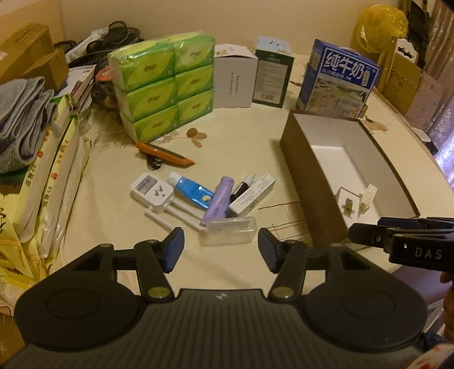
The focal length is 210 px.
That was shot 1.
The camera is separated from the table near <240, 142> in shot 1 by 22.3in.
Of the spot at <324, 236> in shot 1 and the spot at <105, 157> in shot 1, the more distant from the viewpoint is the spot at <105, 157> in shot 1.
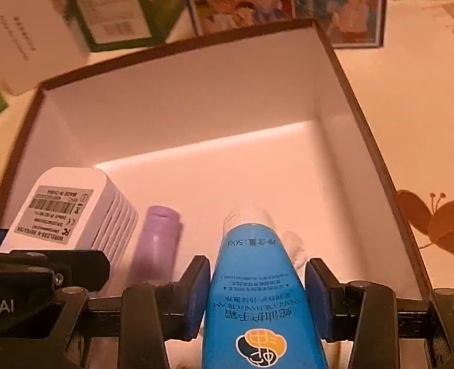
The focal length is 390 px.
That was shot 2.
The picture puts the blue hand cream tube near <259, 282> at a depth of 4.7in.
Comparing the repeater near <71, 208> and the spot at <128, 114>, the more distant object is the spot at <128, 114>.
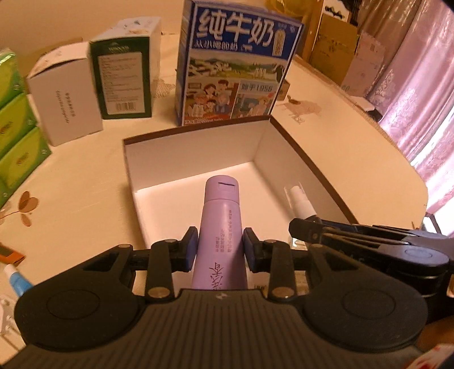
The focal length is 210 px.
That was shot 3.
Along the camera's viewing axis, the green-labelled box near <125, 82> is 15.0in out.
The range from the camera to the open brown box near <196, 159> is 13.7in.
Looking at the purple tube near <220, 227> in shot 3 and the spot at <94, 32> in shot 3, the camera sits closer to the purple tube near <220, 227> in shot 3.
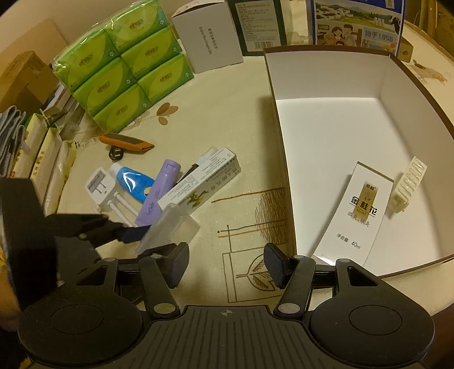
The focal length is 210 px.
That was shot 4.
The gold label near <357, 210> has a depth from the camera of 8.3in.
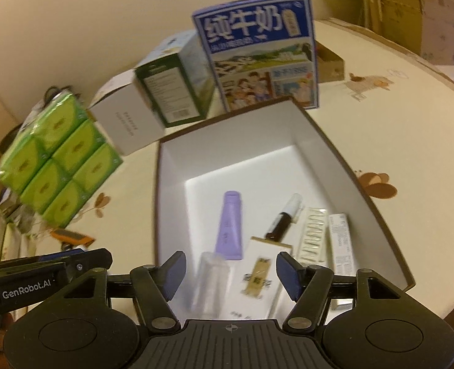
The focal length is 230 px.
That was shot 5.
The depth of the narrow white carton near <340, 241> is 10.5in.
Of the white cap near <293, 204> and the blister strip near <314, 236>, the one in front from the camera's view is the blister strip.
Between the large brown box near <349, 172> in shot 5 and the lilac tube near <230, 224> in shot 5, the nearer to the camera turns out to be the large brown box.
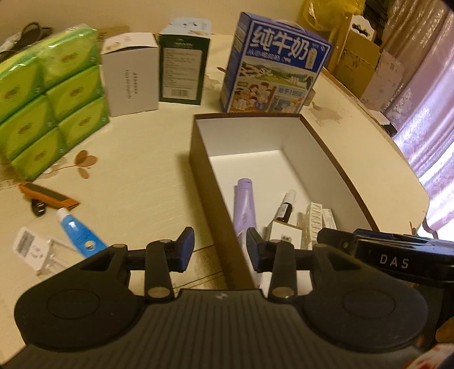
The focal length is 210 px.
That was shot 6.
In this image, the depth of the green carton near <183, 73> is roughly 19.2in.
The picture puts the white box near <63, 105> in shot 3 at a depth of 12.5in.
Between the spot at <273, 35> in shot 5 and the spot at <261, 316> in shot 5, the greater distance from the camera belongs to the spot at <273, 35> in shot 5.
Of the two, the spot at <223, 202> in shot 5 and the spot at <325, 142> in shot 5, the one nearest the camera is the spot at <325, 142> in shot 5.
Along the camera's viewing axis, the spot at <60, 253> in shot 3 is 9.7in out.
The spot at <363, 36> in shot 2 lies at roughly 16.3in from the camera.
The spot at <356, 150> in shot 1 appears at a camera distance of 21.4in.
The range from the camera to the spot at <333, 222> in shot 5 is 11.2in.
